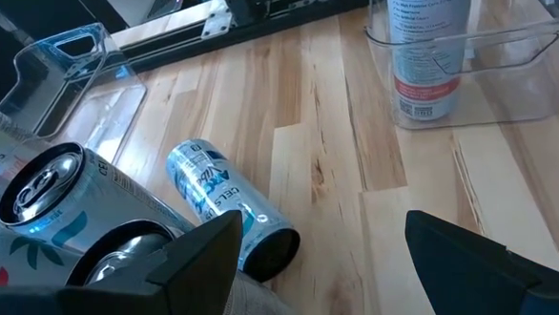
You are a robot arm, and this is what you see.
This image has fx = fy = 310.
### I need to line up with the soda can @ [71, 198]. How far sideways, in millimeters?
Left by 131 millimeters

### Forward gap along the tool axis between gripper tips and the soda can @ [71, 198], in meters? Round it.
About 0.05 meters

